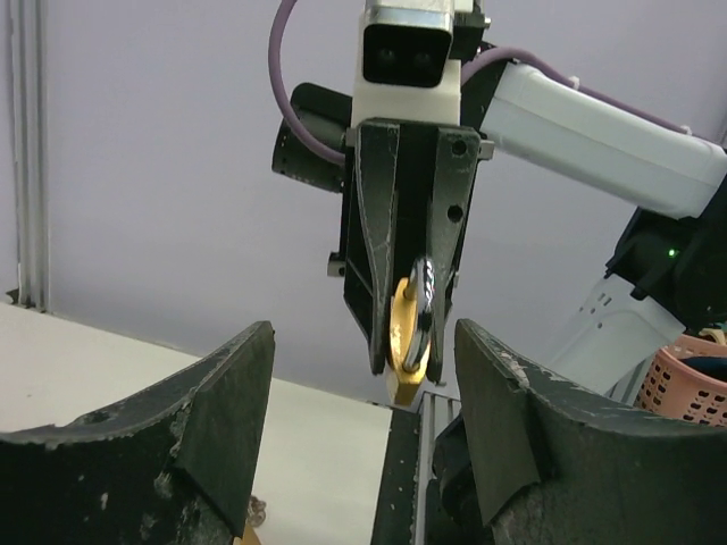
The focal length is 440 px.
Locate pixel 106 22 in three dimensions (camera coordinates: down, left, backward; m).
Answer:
(-0.375, 0.397, -0.658)

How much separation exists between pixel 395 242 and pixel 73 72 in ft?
2.373

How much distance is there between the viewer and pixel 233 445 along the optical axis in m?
0.102

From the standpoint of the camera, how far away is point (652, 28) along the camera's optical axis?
56.0 centimetres

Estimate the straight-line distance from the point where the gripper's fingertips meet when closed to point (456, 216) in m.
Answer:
0.097

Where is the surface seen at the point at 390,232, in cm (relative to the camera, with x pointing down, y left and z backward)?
(-1.9, -0.9, -21.3)

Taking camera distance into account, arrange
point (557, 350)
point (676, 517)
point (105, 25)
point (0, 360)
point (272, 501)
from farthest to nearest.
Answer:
point (105, 25) → point (0, 360) → point (272, 501) → point (557, 350) → point (676, 517)

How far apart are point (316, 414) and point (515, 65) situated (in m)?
0.521

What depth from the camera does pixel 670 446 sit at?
0.145 feet

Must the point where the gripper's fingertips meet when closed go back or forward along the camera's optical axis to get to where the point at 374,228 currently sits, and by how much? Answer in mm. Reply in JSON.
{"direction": "forward", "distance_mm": 64}

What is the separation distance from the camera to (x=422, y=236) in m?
0.235

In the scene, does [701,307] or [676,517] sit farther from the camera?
[701,307]

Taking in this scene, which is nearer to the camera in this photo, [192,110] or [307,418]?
[307,418]

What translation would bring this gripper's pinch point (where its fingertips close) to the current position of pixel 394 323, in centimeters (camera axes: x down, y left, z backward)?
(0.2, -1.2, -3.7)

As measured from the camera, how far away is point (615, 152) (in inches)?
12.07

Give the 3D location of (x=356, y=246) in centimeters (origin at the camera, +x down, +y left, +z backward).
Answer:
(-1.3, 0.8, -24.1)

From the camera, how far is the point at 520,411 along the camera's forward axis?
0.085 meters

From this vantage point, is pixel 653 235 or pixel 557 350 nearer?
pixel 653 235

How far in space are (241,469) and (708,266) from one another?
34.7 cm

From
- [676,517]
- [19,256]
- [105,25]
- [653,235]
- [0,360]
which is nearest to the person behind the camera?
[676,517]

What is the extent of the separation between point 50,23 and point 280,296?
0.544 m

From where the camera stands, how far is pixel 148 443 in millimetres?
64

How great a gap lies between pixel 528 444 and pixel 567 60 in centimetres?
63.4

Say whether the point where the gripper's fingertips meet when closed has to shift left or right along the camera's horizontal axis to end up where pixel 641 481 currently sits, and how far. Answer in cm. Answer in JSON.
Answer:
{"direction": "right", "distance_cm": 3.5}

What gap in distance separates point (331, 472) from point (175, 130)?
1.825 ft

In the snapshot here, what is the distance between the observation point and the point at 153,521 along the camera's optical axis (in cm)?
6.8

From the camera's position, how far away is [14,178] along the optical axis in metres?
0.729
